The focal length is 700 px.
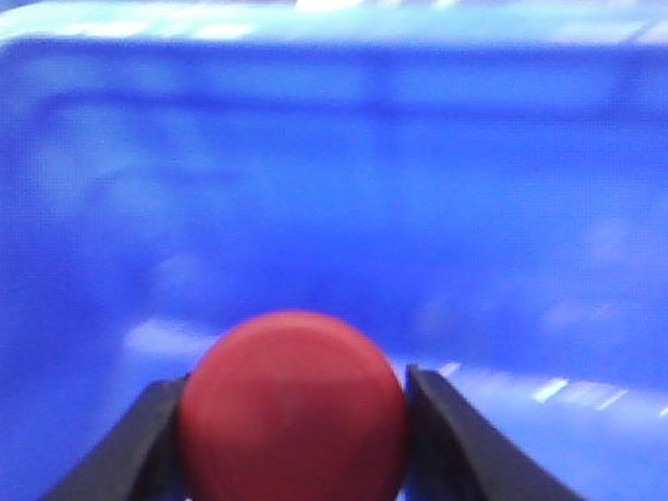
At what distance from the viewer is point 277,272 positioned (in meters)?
0.315

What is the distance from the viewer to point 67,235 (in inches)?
10.84

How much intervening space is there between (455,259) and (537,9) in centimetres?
10.9

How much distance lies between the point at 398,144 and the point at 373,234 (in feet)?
0.192

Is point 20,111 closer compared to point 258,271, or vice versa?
point 20,111

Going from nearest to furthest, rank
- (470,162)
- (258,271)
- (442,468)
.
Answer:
(442,468)
(470,162)
(258,271)

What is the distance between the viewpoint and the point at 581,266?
263mm

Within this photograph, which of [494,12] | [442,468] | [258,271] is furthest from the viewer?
[258,271]

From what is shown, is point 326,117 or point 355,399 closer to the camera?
point 355,399

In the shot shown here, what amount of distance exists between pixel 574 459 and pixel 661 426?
35mm

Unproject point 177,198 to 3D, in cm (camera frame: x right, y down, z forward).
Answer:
(-6.2, -2.1, 27.3)

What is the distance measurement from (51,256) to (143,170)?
0.052m

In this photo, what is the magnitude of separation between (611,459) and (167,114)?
0.684 ft

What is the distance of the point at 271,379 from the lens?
0.351 ft

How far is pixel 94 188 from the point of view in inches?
10.76

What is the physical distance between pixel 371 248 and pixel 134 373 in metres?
0.129

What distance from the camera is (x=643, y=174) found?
0.209 metres

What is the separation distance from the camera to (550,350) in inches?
11.67

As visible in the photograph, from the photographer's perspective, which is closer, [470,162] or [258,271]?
[470,162]

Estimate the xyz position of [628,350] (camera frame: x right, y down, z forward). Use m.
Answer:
(0.118, 0.040, 0.291)

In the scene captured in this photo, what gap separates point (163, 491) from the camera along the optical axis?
9.5cm

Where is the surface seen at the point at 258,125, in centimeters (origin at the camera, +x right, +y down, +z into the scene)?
(-2.4, -4.0, 22.1)

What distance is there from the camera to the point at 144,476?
0.281 ft
